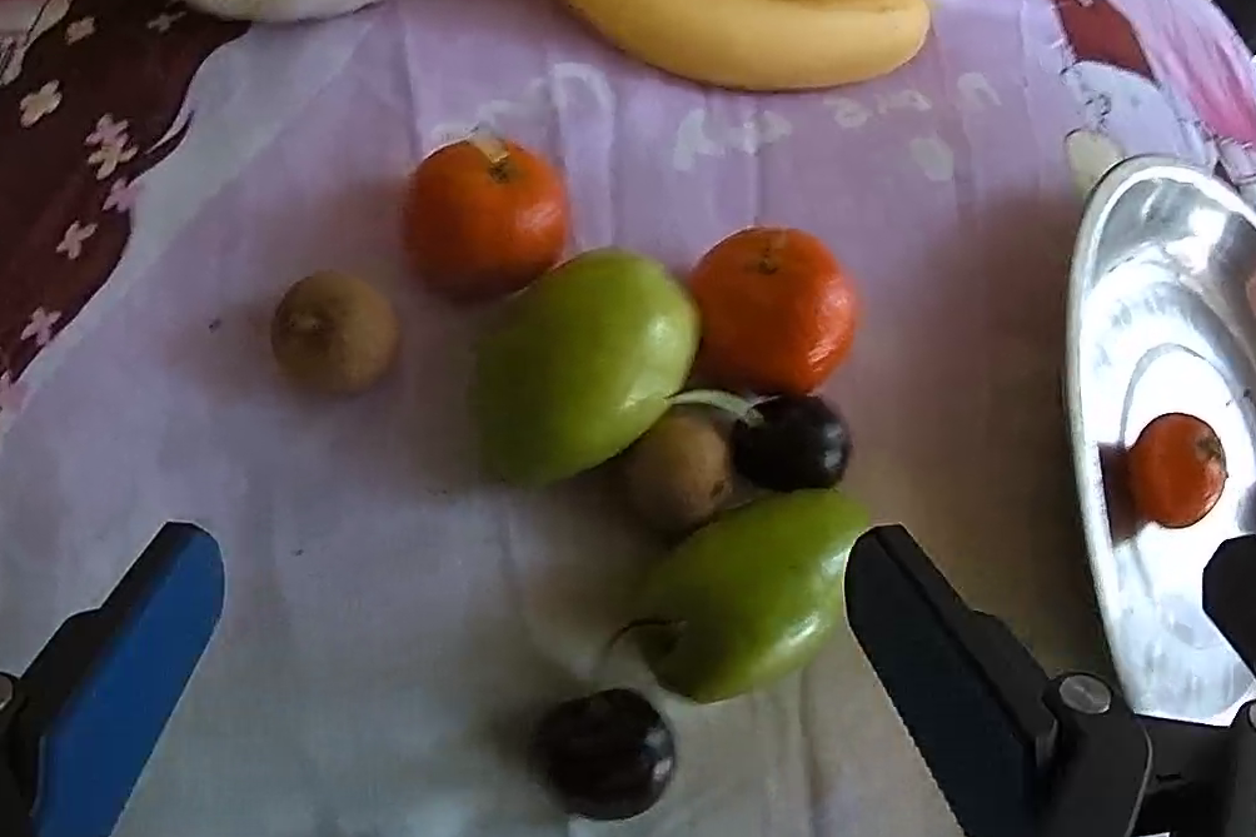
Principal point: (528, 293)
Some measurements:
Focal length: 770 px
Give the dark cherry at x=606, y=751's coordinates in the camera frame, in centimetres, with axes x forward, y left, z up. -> (12.8, -1.4, -8.2)
